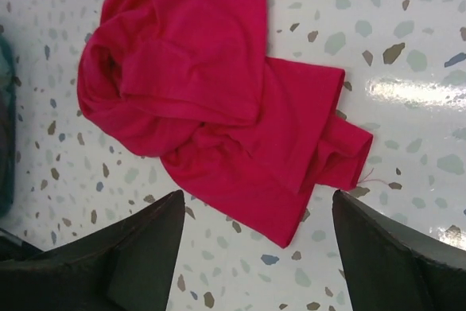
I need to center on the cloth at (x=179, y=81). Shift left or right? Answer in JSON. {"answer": "left"}
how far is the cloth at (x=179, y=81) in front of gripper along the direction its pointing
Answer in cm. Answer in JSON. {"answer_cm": 16.9}
